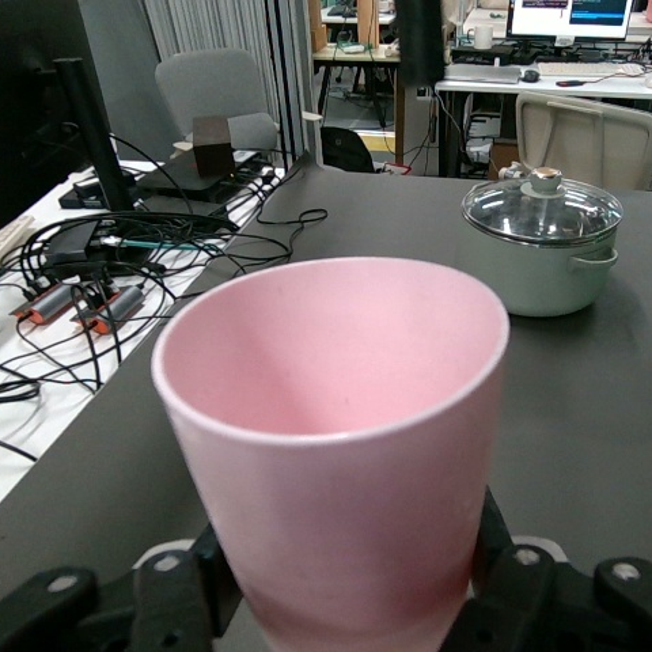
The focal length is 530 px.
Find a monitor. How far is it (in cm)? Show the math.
Position in the image: (607, 21)
Opposite edges: (508, 19), (628, 19)
Size in pixels = 628 - 508 = 120 px
True size ≈ 52.2 cm
Distance = focal length · true size / size in pixels = 530 · 52.2 / 120 = 230.6 cm
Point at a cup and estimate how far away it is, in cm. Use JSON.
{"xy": [330, 387], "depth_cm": 14.7}
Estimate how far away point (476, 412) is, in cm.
8.8
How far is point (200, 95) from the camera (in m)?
2.034
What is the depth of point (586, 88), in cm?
200.8
